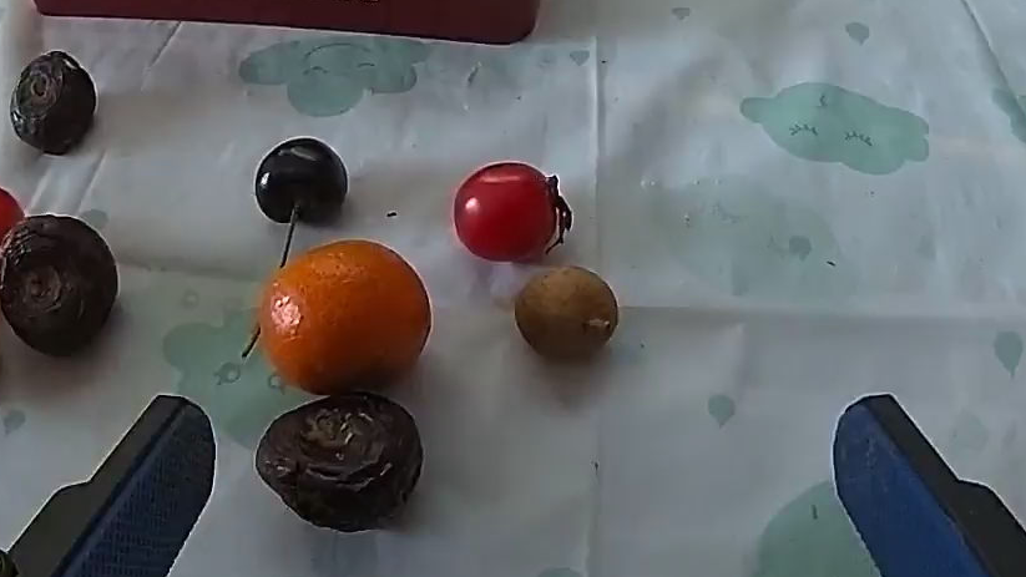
Q1. If the tomato at (513,212) tows the small dark fruit at (55,269) behind it, which way is the pair heading in the image, right or left?
A1. right

Q2. If every pixel's x is replaced by image width minus x, does the tomato at (513,212) then sit to the right or left of the small dark fruit at (55,269)?
A2. left

Q3. If y increases upward from the bottom of the image, is the y of the small brown fruit at (567,314) minus the y of the tomato at (513,212) positive or negative?
A3. negative

